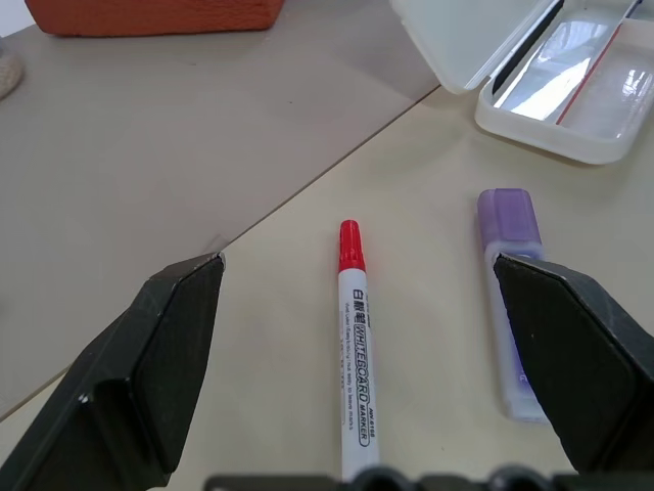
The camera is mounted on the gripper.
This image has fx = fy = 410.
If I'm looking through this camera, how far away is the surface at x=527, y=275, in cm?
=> 8.7 centimeters
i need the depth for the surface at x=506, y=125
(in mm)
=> 232 millimeters
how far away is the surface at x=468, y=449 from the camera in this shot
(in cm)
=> 14.8 centimeters
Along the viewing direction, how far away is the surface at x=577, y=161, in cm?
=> 22.0 centimeters
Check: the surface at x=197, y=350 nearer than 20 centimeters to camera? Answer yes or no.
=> yes
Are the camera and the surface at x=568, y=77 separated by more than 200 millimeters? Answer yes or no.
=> yes
